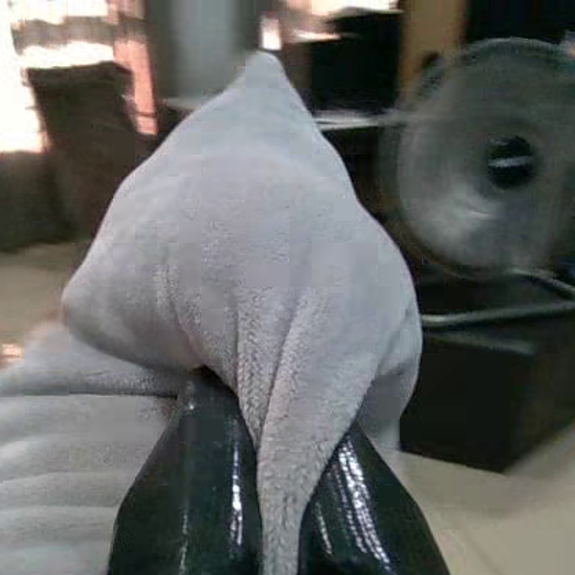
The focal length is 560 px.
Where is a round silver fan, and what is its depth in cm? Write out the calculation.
Position in the image: (487, 175)
Edge pixels: (478, 276), (498, 40)
Size in pixels = √((498 - 478)² + (276 - 40)²) = 237 px
Real size ≈ 41.1 cm
Depth = focal length · real size / size in pixels = 560 · 41.1 / 237 = 97.1 cm
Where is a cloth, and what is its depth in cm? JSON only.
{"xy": [239, 261], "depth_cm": 8.4}
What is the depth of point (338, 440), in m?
0.067
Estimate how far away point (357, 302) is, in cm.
7.8
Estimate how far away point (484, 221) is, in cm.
102.2
